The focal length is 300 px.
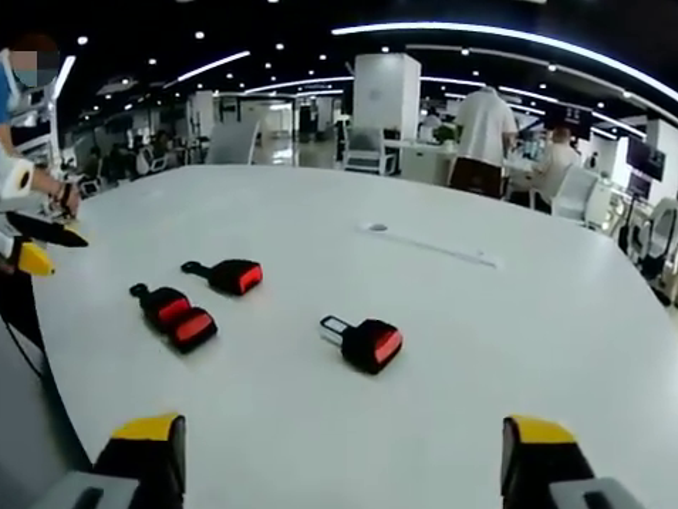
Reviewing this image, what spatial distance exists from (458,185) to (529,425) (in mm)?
2914

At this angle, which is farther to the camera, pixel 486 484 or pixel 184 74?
pixel 184 74

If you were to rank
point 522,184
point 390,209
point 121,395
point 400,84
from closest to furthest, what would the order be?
1. point 121,395
2. point 390,209
3. point 522,184
4. point 400,84

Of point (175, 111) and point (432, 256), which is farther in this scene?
point (175, 111)

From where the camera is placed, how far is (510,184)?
2.514 metres

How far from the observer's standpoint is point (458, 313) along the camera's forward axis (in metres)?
0.356

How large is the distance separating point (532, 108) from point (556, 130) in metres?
4.035

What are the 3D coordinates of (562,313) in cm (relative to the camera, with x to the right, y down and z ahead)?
(33.8, 7.8, 35.5)

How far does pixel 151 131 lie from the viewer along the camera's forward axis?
540.9cm

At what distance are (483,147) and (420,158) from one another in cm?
88.9

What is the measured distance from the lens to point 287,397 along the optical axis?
0.779 ft

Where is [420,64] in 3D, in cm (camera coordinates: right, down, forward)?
(159.5, -380.1, 493.1)

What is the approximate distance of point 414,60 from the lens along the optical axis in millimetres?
4755

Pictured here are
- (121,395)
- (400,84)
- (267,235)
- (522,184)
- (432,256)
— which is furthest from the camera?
(400,84)

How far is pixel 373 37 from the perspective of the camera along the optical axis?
4504mm

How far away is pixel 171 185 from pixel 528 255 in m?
1.319

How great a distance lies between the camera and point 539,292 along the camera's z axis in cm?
41.0

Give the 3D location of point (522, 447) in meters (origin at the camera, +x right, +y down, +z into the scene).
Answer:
(0.063, 0.063, 0.071)

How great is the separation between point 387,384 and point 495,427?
0.110 m

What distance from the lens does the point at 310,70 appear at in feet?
19.693

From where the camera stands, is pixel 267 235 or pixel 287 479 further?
pixel 267 235

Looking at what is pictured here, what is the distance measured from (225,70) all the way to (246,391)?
24.662 ft

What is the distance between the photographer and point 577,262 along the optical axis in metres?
0.530
